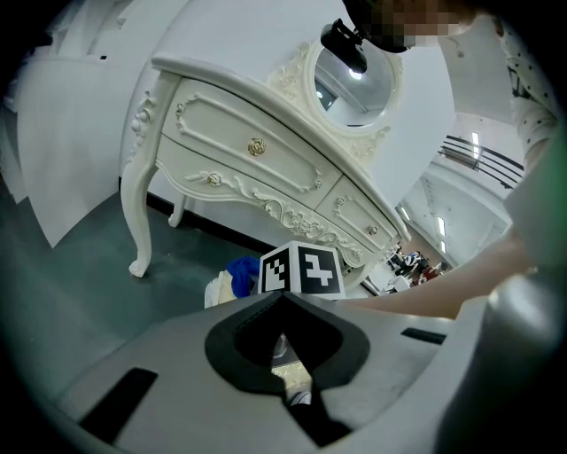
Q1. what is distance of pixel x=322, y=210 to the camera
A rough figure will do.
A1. 35 cm

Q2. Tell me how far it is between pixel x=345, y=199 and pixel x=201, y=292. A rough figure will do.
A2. 73 cm

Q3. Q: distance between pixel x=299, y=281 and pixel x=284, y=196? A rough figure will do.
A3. 23 cm

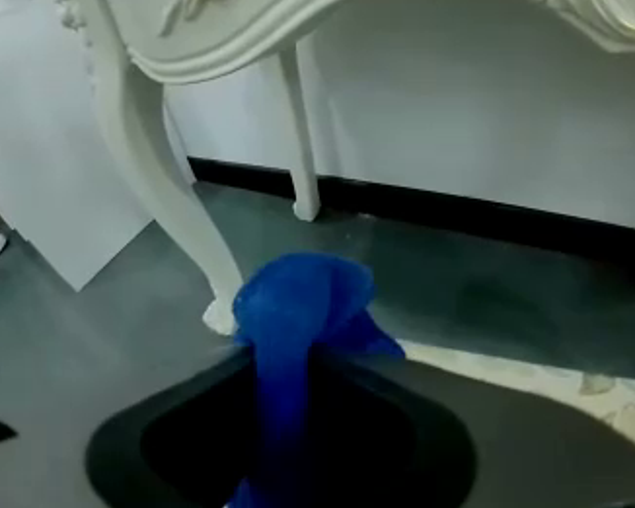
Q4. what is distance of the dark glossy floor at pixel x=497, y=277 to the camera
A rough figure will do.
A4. 62 cm

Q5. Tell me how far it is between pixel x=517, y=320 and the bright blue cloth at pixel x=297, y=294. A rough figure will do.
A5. 63 cm

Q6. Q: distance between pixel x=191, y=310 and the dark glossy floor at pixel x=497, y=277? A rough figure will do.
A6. 70 cm

